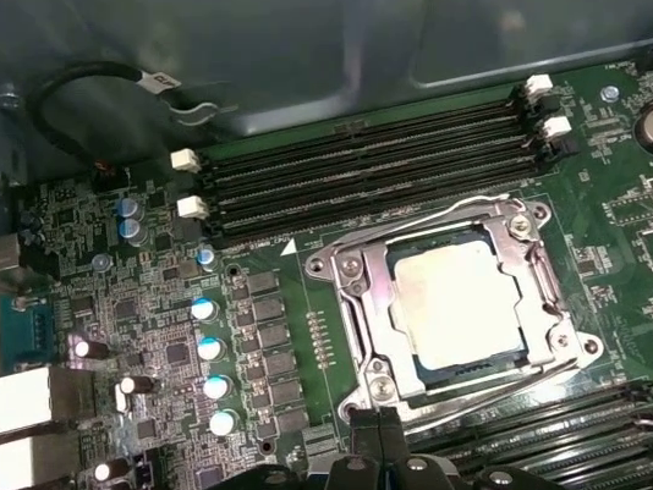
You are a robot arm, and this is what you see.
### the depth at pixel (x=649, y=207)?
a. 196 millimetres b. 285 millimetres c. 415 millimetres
a

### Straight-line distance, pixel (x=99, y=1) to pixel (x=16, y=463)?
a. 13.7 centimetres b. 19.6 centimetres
a

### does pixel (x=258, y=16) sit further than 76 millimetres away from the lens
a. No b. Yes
b

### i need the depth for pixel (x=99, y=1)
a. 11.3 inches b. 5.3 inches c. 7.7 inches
b

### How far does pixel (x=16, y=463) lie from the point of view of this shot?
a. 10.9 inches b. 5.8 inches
b

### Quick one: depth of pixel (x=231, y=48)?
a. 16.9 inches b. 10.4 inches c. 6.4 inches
c

